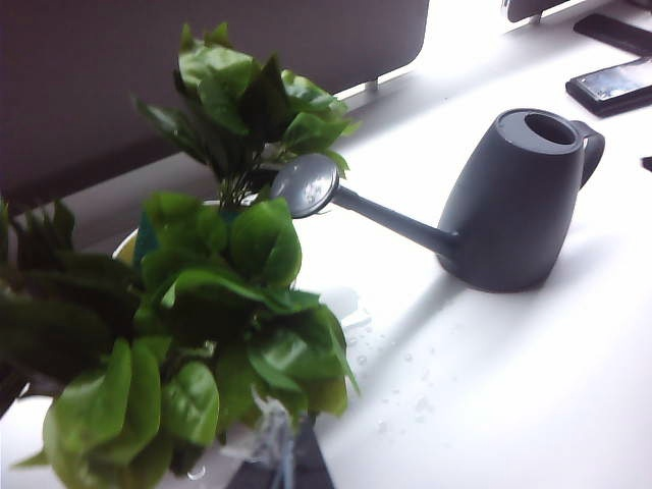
Query: Is the plant near (257, 114) less than 180 millimetres from the gripper's fingertips?
(A) No
(B) Yes
Result: (A)
